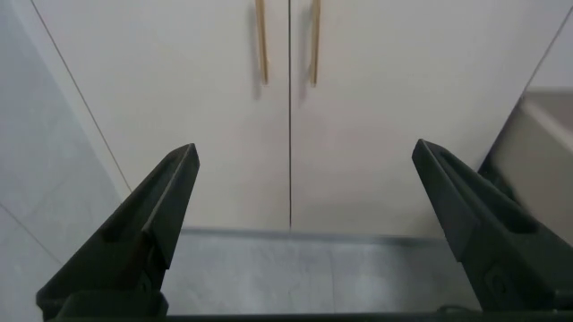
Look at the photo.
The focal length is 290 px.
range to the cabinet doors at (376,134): 54.8 centimeters
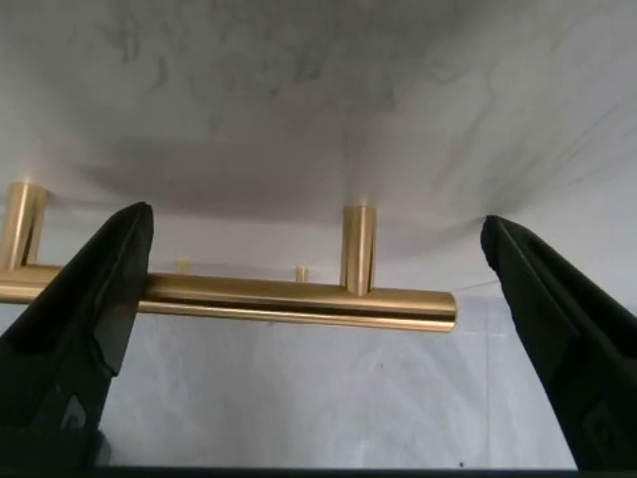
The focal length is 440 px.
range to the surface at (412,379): 51.2 centimeters
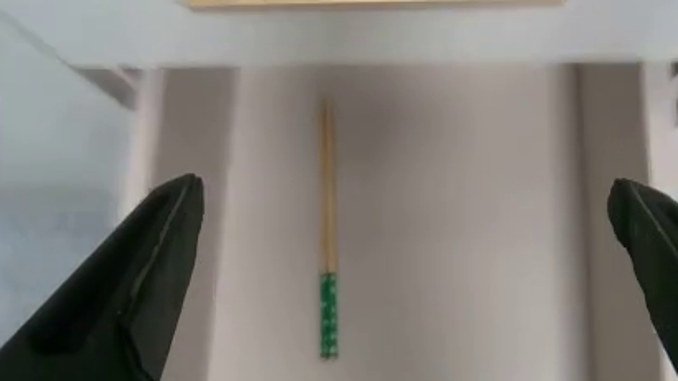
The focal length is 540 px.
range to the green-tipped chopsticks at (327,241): 47.0 centimeters
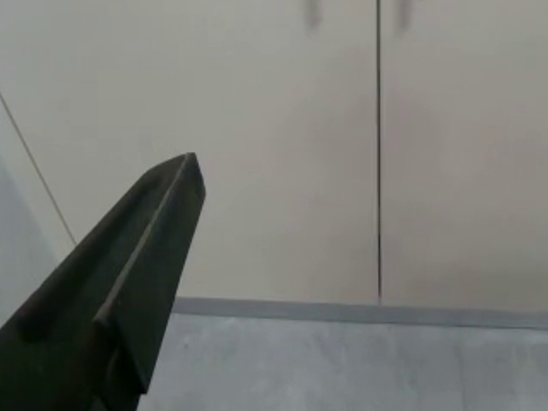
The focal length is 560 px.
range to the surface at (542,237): 59.7 centimeters
